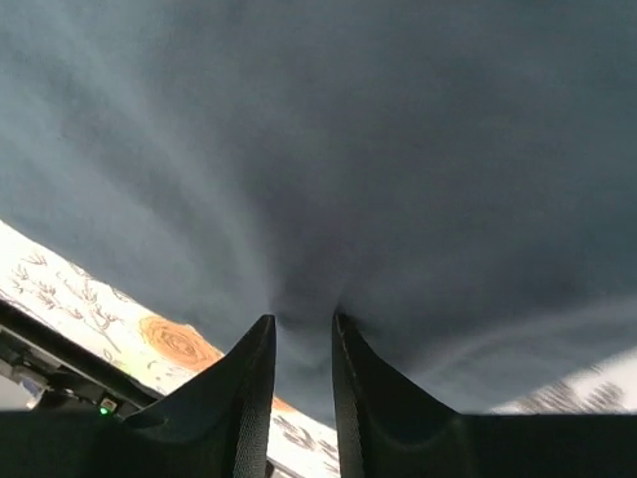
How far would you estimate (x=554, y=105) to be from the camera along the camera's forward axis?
85 millimetres

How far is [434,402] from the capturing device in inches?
3.29

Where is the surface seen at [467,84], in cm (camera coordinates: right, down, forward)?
(2.5, -2.6, 8.7)

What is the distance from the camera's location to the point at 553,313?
118 mm

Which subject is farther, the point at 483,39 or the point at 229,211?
the point at 229,211

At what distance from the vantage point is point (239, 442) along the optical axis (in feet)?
0.260

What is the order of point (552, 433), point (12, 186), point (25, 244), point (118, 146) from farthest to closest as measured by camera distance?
point (25, 244)
point (12, 186)
point (118, 146)
point (552, 433)

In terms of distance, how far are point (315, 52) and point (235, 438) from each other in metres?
0.066

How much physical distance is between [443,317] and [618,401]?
54 millimetres

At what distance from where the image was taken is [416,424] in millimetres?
72

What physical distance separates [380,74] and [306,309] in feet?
0.259

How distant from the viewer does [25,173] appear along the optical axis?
15.0 cm

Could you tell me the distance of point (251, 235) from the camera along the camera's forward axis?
0.134 m

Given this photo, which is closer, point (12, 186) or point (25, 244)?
point (12, 186)

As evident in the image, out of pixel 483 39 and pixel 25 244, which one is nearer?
pixel 483 39

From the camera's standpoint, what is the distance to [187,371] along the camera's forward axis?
0.220 metres

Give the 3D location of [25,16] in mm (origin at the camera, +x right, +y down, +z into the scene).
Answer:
(-61, -47, 106)

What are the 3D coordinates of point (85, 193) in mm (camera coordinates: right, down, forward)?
(-68, -13, 147)

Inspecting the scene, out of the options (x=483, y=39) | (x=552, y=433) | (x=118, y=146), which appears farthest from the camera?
(x=118, y=146)

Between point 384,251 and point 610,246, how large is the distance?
47 millimetres

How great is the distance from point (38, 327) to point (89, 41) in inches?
7.55

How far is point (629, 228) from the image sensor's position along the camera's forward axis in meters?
0.096

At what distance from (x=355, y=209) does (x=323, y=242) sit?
0.015 metres
